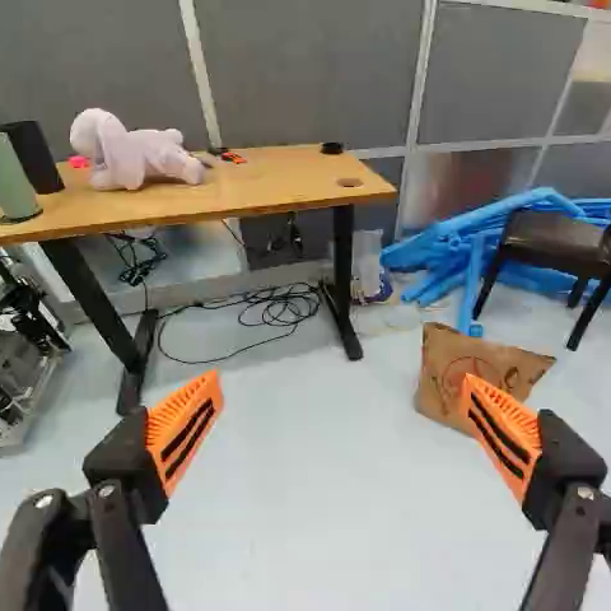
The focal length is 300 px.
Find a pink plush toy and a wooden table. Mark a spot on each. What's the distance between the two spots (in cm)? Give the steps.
Pink plush toy: at (131, 157), depth ≈ 76.0 cm
Wooden table: at (265, 191), depth ≈ 83.1 cm
Difference in the image plane ≈ 33.0 cm
Depth difference = 83.1 − 76.0 = 7.1 cm
Distance = √(difference in the image plane² + depth difference²) = √(33.0² + 7.1²) = 33.8 cm
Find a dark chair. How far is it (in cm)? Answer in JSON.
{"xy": [558, 242], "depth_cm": 121.9}
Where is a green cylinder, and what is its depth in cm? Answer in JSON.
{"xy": [0, 175], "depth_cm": 65.8}
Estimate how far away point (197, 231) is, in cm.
137.0
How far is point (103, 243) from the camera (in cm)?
126.2
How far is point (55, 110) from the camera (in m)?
0.973
